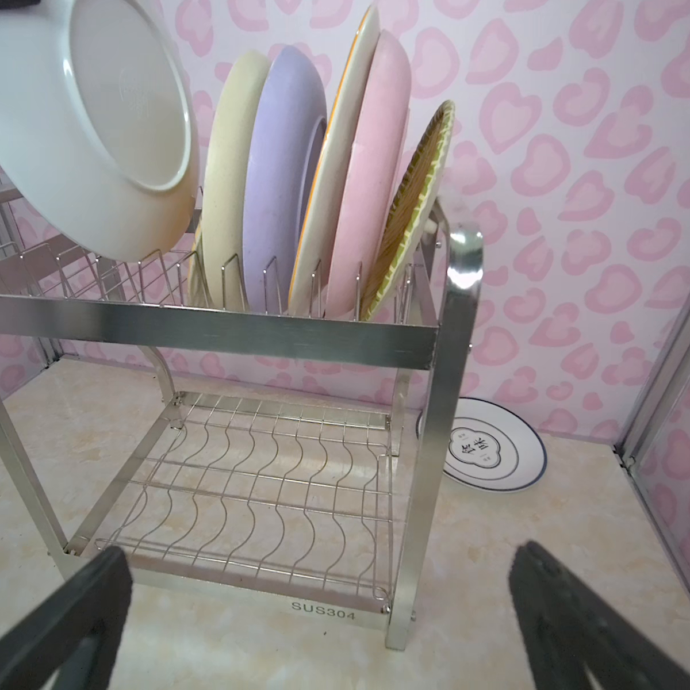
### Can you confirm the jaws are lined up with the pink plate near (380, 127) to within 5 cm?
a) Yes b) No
b) No

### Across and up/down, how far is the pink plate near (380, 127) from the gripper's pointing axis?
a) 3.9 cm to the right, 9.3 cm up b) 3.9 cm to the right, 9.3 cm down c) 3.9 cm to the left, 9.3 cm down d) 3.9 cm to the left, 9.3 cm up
a) 3.9 cm to the right, 9.3 cm up

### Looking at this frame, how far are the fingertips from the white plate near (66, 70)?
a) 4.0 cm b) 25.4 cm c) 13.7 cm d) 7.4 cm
b) 25.4 cm

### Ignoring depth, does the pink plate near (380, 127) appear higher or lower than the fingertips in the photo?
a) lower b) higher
b) higher

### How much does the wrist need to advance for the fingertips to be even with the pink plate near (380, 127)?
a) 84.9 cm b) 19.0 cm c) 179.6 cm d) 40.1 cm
b) 19.0 cm

